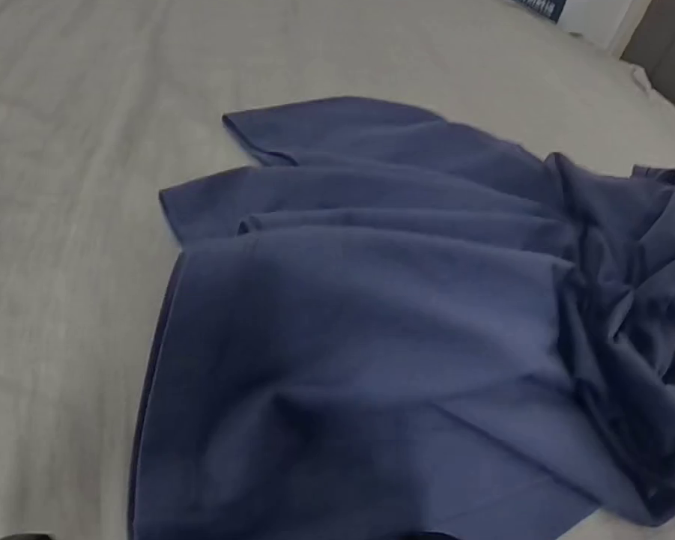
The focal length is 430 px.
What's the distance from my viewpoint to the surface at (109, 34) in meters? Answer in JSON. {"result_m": 0.281}
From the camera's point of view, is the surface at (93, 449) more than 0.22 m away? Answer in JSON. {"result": false}
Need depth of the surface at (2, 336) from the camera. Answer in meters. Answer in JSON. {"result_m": 0.126}
